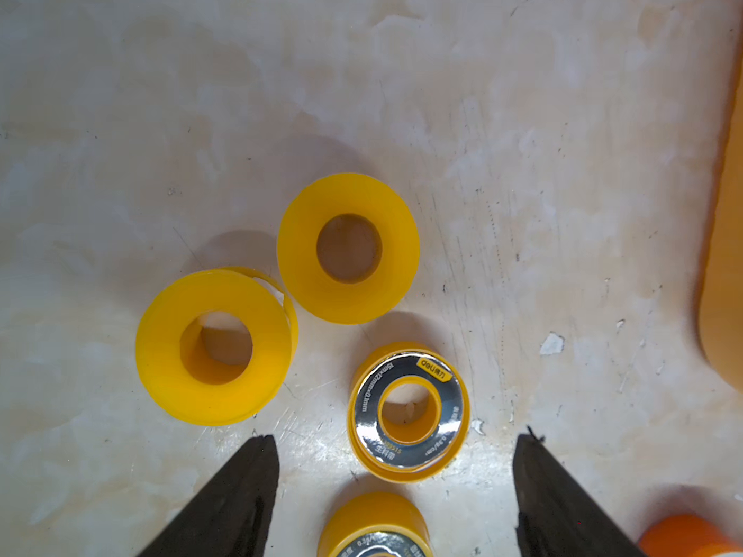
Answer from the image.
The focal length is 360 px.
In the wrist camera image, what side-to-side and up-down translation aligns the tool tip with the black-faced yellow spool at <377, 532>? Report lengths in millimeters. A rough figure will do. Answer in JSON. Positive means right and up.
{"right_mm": -4, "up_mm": -82}
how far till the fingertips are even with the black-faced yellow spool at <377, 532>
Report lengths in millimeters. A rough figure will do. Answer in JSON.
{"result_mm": 26}
